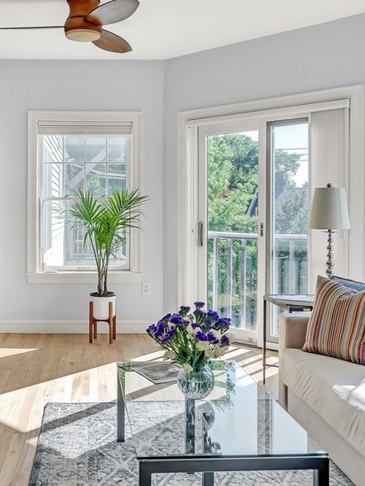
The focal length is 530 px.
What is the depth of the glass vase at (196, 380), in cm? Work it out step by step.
Opposite edges: (177, 381), (215, 381)
Physical size ≈ 15.4 cm
Size in pixels = 215 − 177 = 38 px
Depth = focal length × physical size / size in pixels = 530 × 15.4 / 38 = 214.8 cm
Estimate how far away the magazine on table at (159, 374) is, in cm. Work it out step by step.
Opposite edges: (132, 369), (180, 367)
Physical size ≈ 23.1 cm
Size in pixels = √((180 − 132)² + (369 − 367)²) = 48 px
Depth = focal length × physical size / size in pixels = 530 × 23.1 / 48 = 255.1 cm
